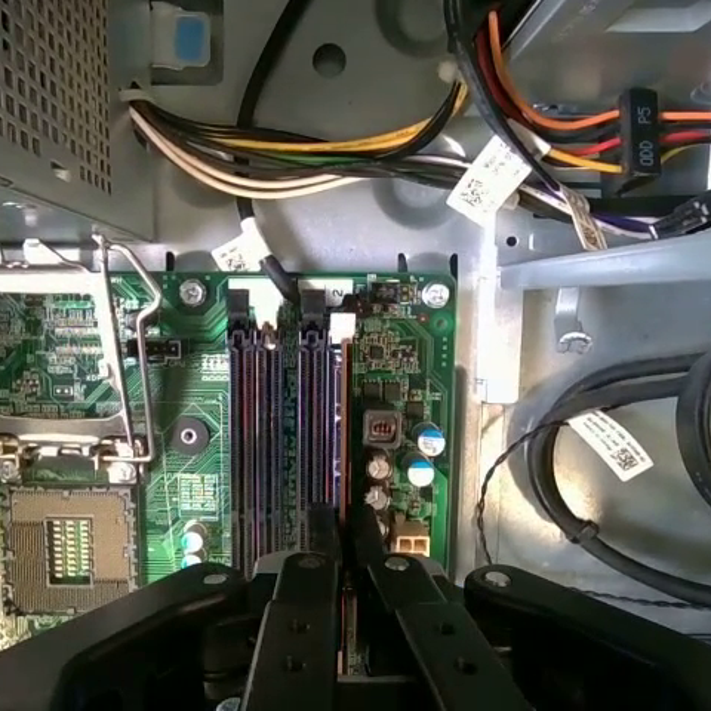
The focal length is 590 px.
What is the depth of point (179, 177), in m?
0.178
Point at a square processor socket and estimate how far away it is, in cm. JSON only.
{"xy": [70, 539], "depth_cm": 18.1}
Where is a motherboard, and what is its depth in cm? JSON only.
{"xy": [51, 440], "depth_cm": 17.2}
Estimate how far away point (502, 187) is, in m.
0.146
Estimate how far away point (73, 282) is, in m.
0.150
